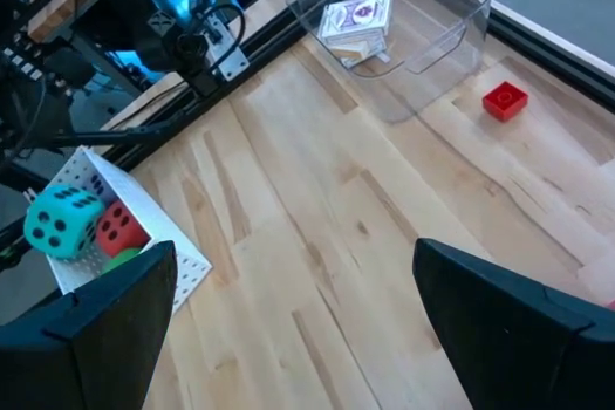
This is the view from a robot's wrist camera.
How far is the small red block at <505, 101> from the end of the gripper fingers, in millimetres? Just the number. 425
